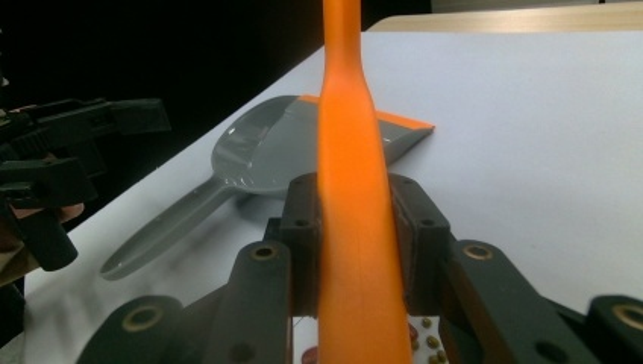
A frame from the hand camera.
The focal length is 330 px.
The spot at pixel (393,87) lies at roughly 338 mm from the camera.
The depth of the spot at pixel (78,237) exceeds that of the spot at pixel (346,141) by 262 mm.
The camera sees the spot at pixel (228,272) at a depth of 235 mm.
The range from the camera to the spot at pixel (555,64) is 268 mm.
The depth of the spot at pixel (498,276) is 61 mm.
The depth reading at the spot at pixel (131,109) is 235 mm.
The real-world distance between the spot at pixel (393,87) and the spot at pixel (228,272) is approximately 238 mm.
